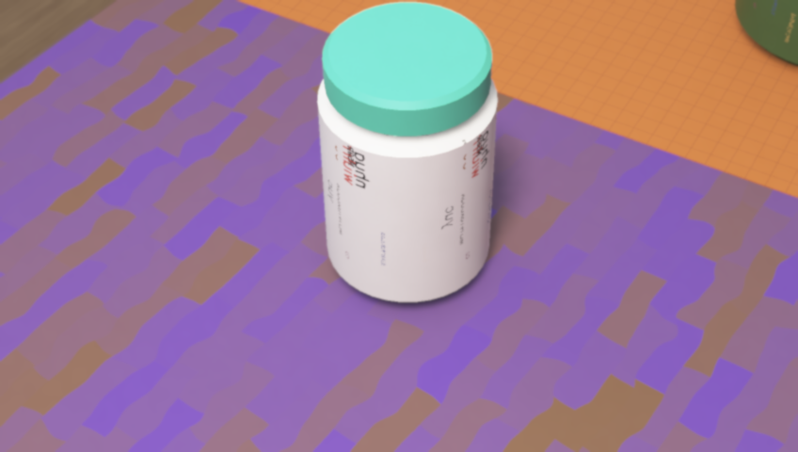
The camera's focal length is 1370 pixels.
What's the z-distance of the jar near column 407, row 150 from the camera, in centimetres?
Approximately 44.2cm.

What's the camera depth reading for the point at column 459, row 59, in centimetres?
Approximately 44.5cm.

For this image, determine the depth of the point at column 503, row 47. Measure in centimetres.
Approximately 60.4cm.

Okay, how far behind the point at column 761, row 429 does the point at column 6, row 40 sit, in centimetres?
Approximately 130.8cm.

